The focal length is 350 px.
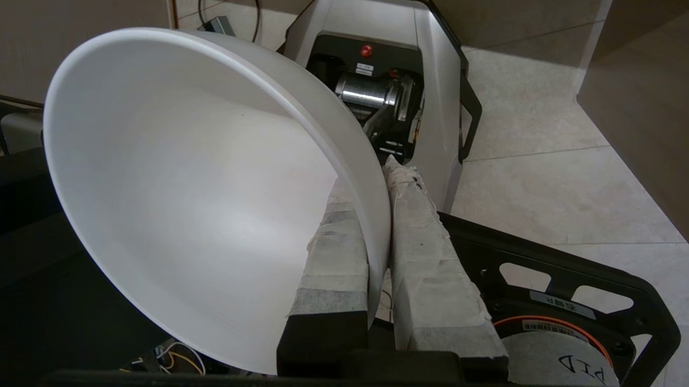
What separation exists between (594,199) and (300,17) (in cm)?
97.5

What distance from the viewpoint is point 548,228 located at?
1.104 metres

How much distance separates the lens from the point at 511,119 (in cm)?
100.2

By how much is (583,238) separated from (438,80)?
2.374 feet

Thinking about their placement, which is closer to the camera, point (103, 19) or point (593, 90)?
point (593, 90)

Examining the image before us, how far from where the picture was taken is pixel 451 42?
76.8cm

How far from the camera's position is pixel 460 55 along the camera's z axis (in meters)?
0.785

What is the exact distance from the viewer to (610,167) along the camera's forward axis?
3.175 feet

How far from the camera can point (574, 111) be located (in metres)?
0.937

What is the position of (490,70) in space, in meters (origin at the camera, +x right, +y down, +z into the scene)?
(0.409, -0.343, 0.966)

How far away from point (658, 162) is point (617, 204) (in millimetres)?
591

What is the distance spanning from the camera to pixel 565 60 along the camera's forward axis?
2.933 ft

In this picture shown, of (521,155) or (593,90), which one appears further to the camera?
(521,155)

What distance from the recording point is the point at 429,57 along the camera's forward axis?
78.5cm

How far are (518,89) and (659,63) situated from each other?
0.420 metres

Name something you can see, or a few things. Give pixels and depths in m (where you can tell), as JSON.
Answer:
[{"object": "tiled floor", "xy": [540, 176], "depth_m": 1.043}, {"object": "dish", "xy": [204, 204]}]

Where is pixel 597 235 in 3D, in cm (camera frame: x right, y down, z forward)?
(78.4, 13.0, 106.0)

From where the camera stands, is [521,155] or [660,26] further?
[521,155]
